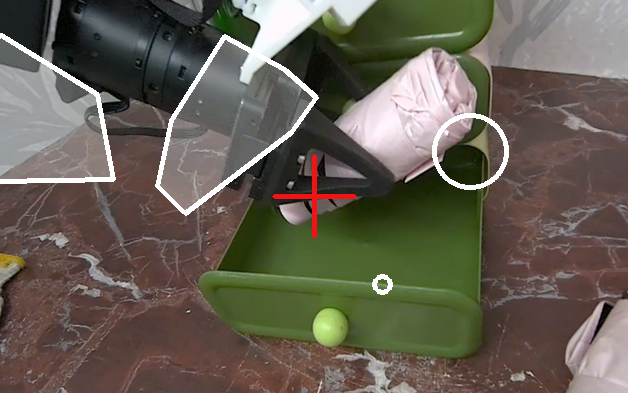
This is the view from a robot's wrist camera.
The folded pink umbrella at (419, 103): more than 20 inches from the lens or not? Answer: No
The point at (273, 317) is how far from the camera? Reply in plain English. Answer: The camera sees the point at (273, 317) at a depth of 12.7 inches.
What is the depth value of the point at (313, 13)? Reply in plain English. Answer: The distance between the lens and the point at (313, 13) is 8.7 inches.
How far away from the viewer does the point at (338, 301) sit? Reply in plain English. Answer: From the viewpoint of this photo, the point at (338, 301) is 11.2 inches away.
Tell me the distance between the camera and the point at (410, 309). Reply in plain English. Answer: Along the camera's viewing axis, the point at (410, 309) is 10.6 inches out.
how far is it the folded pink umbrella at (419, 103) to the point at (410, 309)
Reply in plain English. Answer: A string stretched from the folded pink umbrella at (419, 103) to the point at (410, 309) would measure 4.6 inches.
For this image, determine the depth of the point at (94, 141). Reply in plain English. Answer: The depth of the point at (94, 141) is 26.5 inches.
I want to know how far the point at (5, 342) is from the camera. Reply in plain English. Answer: The image puts the point at (5, 342) at a depth of 16.6 inches.
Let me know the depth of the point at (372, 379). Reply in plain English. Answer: The point at (372, 379) lies at roughly 11.9 inches from the camera.
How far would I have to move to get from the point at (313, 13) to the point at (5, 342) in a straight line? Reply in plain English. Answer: Going straight from the point at (313, 13) to the point at (5, 342) covers 15.5 inches.
